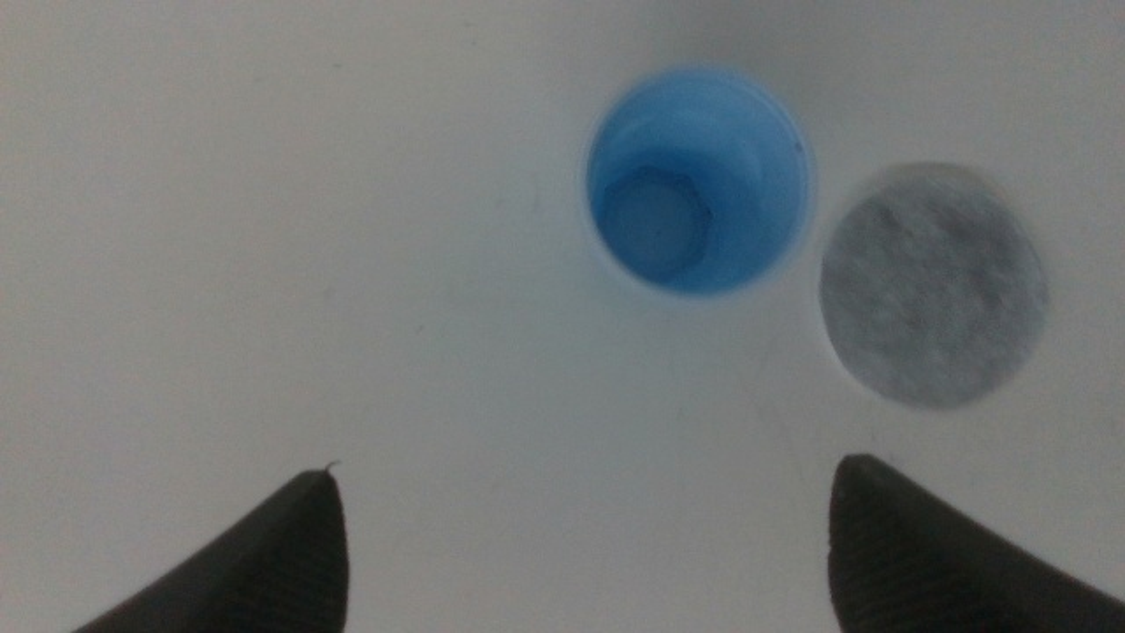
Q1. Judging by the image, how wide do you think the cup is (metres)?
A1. 0.070 meters

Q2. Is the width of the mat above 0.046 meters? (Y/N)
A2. Y

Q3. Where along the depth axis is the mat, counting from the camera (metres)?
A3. 0.309 meters

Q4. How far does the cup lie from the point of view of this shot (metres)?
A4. 0.302 meters

